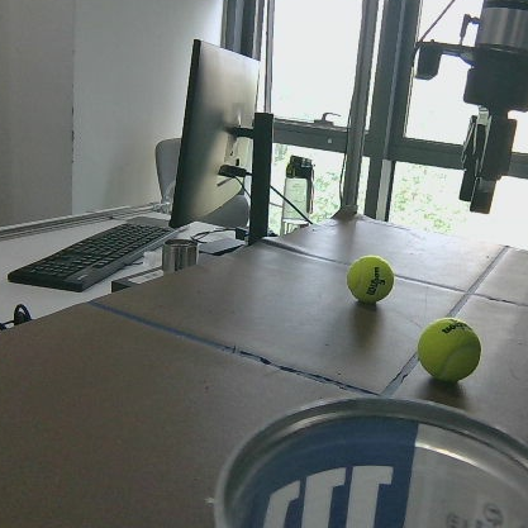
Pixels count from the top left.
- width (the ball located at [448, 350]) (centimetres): 6.5
